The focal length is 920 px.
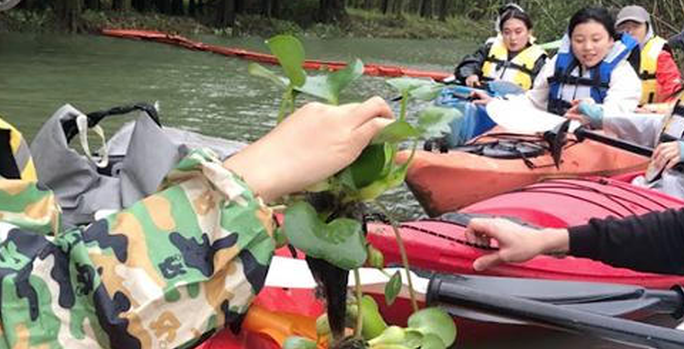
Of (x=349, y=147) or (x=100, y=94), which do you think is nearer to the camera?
(x=349, y=147)

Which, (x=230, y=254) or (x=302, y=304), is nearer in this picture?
(x=230, y=254)

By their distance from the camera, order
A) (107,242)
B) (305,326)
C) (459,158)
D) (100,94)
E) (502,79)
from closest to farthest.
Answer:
(107,242), (305,326), (459,158), (502,79), (100,94)

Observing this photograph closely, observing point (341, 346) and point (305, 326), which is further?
point (305, 326)

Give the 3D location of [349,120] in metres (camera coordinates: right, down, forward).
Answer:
(0.01, -0.08, 1.30)

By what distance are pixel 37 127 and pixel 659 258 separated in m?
7.43

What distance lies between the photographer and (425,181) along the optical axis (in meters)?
5.47

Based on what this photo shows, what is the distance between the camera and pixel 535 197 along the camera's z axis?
4221 millimetres

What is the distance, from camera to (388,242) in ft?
12.8

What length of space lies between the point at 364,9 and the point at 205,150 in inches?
1700

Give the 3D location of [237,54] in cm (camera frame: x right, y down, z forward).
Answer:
(-186, -214, 1655)

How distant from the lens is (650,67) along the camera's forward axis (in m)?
7.23

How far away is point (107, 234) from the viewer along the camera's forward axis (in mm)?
1230

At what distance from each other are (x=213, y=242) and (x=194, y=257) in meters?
0.03

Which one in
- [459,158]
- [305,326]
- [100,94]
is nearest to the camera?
[305,326]

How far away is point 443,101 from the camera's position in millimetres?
7704

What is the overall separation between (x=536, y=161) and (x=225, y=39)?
19981mm

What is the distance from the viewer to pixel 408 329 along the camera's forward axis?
1436 millimetres

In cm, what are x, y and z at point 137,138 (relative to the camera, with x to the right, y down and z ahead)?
(-66, -12, 302)

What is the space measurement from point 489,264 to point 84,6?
24302 mm

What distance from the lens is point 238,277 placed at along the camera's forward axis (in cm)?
128

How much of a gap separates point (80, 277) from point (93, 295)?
3cm

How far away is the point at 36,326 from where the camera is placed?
1.21 meters
